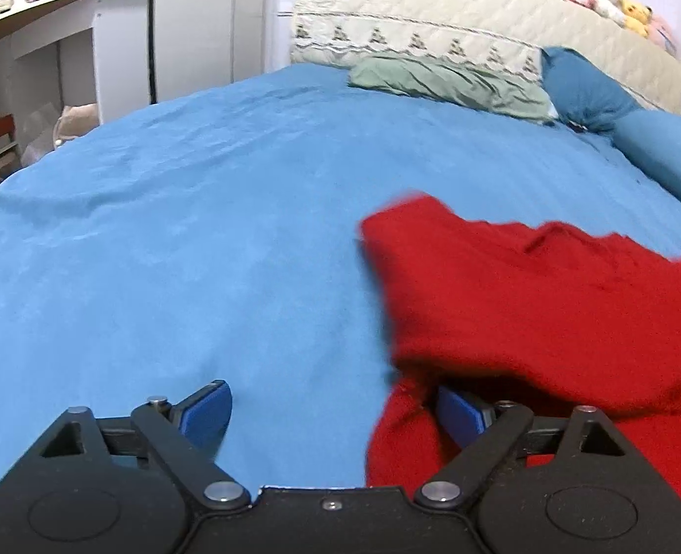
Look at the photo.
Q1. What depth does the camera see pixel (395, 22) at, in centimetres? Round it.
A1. 109 cm

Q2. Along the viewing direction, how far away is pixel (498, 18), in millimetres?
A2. 992 mm

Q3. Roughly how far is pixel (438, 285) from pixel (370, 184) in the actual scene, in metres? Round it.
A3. 0.17 m

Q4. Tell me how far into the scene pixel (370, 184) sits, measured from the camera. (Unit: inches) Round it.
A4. 12 in

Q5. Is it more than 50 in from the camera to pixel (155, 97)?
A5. no

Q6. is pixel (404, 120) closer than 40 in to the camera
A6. yes

